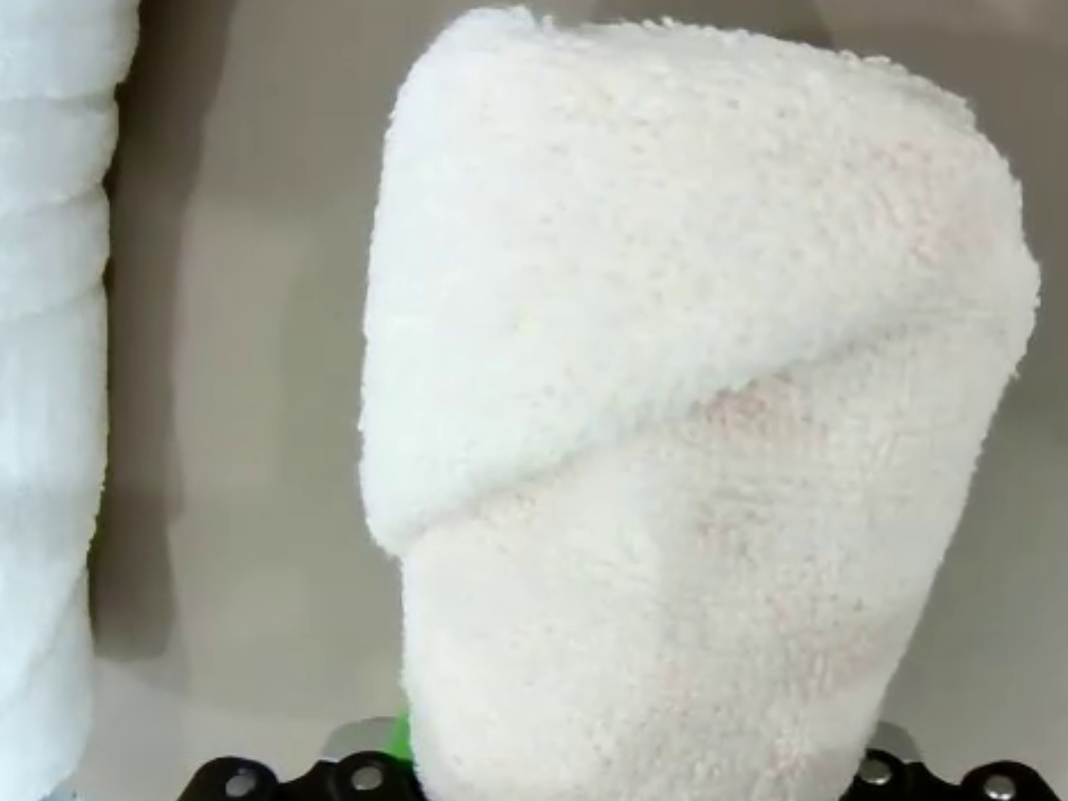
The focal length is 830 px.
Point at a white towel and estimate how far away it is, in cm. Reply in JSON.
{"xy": [706, 279], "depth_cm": 6.7}
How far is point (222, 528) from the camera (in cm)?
17.5
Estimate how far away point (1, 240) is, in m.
0.11
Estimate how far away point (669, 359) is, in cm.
6.9
